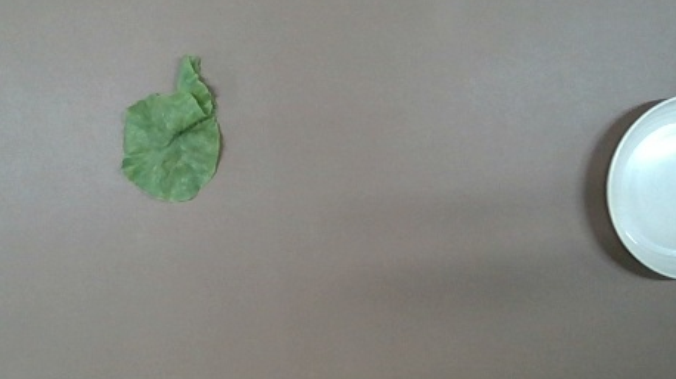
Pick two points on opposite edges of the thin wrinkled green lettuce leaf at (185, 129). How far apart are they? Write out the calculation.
True size ≈ 9.8 cm
Endpoints: (124, 129), (219, 129)
Size in pixels = 219 - 124 = 95 px
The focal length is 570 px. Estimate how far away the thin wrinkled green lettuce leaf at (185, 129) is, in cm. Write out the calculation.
Depth = focal length * true size / size in pixels = 570 * 9.8 / 95 = 58.8 cm
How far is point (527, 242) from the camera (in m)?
0.619
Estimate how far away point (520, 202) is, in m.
0.616
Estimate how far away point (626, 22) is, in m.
0.605
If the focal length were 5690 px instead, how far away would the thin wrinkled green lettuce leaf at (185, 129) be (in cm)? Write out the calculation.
Depth = focal length * true size / size in pixels = 5690 * 9.8 / 95 = 587.0 cm
